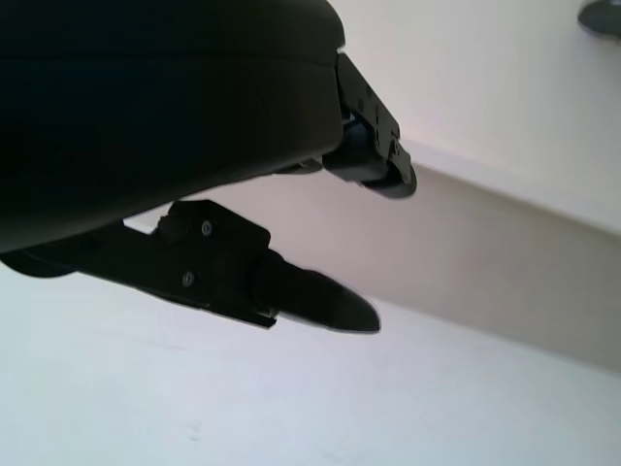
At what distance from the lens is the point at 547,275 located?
53.2 centimetres

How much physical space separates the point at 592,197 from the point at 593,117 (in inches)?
4.38

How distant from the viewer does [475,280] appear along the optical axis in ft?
1.74

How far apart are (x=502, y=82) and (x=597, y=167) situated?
178 mm

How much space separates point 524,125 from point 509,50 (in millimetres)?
106

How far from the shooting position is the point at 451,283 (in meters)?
0.53

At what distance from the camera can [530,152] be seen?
525 millimetres

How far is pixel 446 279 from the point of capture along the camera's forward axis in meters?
0.53

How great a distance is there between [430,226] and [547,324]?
217mm

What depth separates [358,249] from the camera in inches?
20.62

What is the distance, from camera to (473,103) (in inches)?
20.71

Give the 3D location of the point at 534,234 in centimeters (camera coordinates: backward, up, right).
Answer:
(-52.9, -0.7, 31.4)

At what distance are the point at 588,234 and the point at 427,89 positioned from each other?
1.003ft

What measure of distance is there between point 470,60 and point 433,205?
0.21 metres

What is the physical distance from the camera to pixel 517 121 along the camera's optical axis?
1.726 ft

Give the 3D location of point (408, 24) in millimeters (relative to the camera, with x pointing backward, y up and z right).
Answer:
(-525, 284, 137)

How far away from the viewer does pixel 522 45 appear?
0.53 metres

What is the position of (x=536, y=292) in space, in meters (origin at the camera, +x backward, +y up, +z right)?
(-0.531, -0.089, 0.318)
